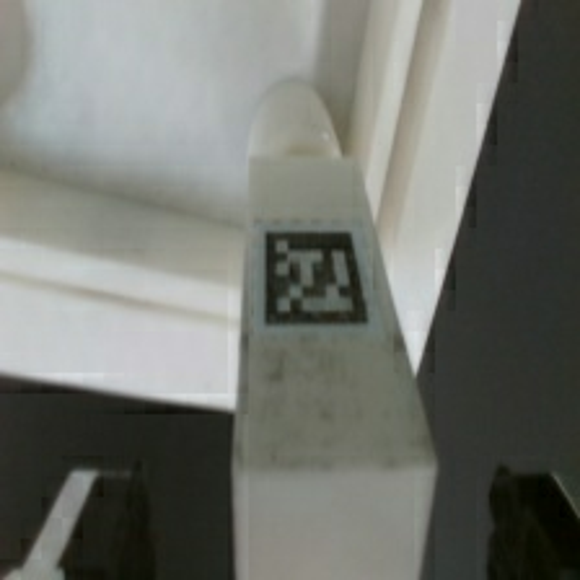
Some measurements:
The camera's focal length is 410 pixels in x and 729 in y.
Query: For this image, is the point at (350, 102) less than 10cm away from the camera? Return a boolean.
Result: false
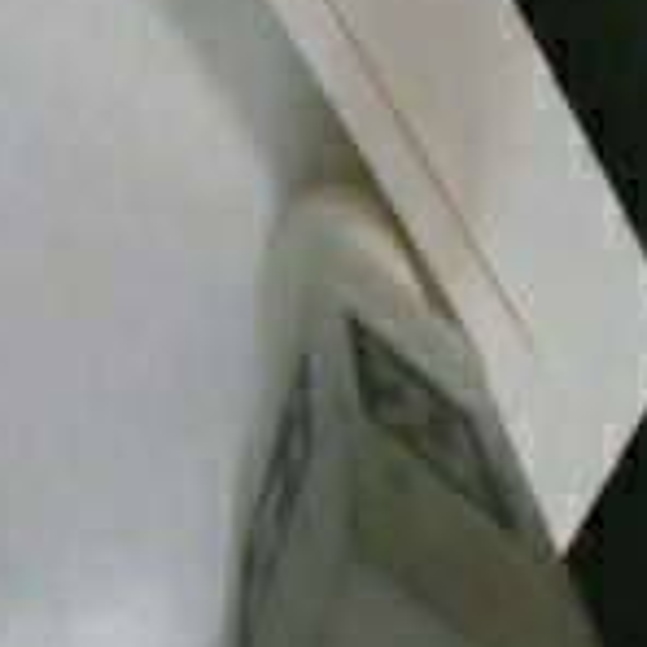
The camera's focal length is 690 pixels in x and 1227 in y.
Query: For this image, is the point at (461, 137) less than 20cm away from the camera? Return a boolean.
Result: true
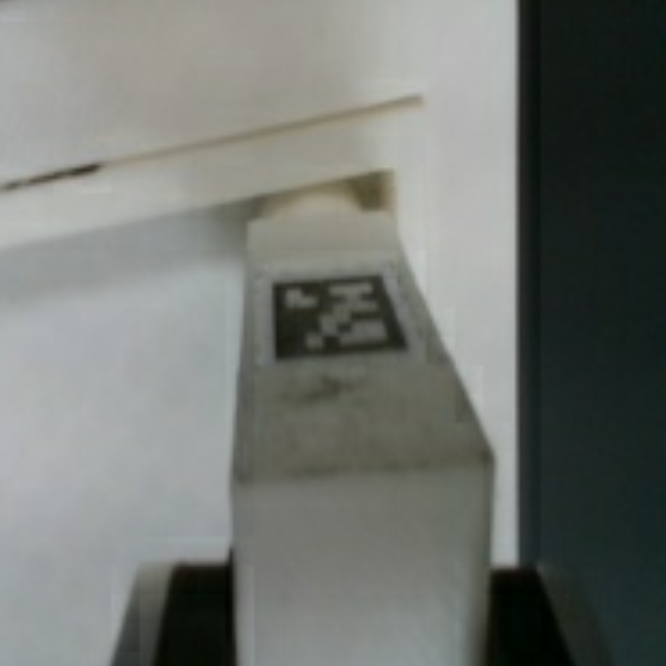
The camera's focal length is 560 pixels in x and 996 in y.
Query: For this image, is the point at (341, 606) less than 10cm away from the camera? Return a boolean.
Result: true
